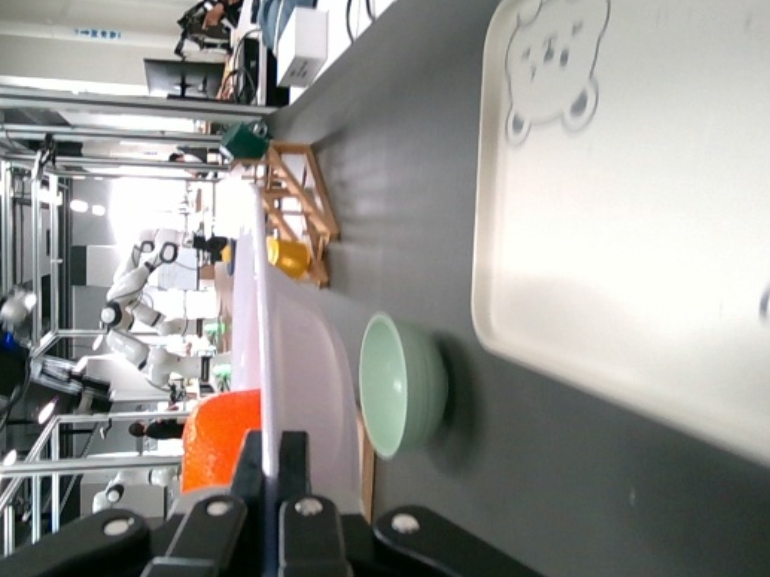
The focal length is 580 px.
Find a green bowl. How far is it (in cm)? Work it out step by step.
Location: (413, 393)
Opposite edges: (403, 321), (403, 449)
Size in pixels = 449 − 321 = 128 px
Actual size ≈ 11.5 cm
Depth = focal length × actual size / size in pixels = 580 × 11.5 / 128 = 52.1 cm
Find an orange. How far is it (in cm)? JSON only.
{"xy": [221, 420], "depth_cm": 21.2}
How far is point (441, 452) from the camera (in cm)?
55.1
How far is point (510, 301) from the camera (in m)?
0.44
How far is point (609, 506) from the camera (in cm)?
33.2
